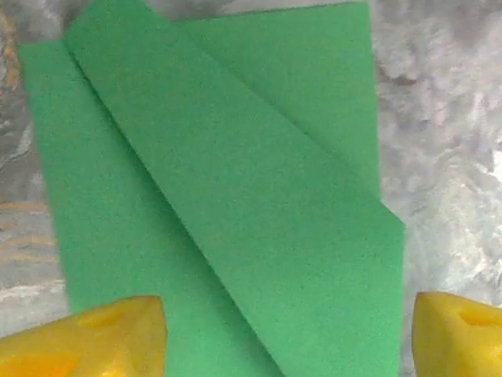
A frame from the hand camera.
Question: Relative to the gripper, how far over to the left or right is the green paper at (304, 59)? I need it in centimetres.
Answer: 0.5 right

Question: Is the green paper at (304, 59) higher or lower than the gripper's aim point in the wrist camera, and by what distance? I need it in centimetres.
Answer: 2.8 up

